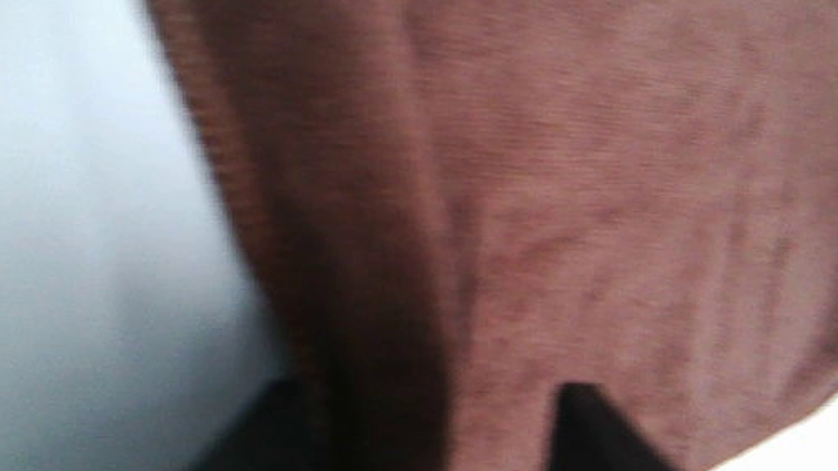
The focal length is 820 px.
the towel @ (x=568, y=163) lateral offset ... right: 1 in
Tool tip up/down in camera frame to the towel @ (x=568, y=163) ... up
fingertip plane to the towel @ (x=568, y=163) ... 2 in
